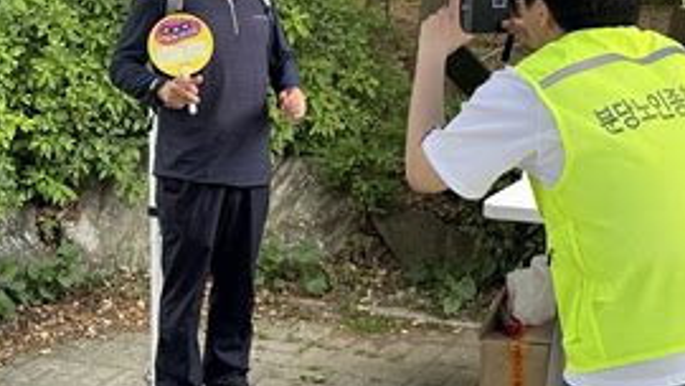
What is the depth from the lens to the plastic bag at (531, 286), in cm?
425.0
